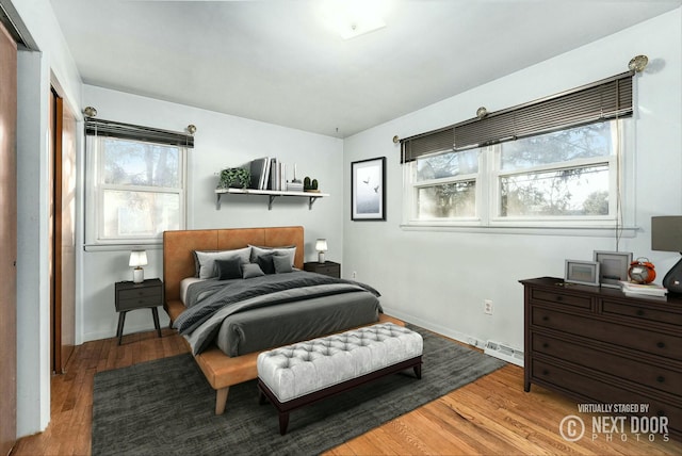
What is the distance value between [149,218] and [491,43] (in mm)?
3837

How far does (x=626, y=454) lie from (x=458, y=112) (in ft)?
10.0

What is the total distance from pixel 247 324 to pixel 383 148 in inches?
124

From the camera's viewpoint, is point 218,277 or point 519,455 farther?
point 218,277

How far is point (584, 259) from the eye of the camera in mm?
2537

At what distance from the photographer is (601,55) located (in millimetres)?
2430

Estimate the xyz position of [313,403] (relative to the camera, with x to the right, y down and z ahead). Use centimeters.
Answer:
(-18, 114, 207)

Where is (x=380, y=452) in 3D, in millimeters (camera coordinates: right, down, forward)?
(223, 1249, 1775)

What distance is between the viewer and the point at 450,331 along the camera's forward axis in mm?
3551

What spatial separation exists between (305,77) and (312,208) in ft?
7.33

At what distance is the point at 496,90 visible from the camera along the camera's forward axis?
3.12 metres

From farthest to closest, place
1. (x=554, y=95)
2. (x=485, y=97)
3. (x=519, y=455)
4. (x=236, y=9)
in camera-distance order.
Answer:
1. (x=485, y=97)
2. (x=554, y=95)
3. (x=236, y=9)
4. (x=519, y=455)

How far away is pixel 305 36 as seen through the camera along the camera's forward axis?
93.3 inches

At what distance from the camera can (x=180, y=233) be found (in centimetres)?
374

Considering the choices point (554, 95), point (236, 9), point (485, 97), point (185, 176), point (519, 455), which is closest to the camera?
point (519, 455)

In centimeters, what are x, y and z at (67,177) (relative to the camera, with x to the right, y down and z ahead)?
(-245, -45, 286)

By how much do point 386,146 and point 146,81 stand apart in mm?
2892

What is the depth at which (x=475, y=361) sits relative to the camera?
2.92 metres

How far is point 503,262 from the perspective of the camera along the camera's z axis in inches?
121

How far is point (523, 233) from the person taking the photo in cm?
291

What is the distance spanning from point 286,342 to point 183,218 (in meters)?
2.32

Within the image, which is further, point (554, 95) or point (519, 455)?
point (554, 95)

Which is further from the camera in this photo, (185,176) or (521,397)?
(185,176)
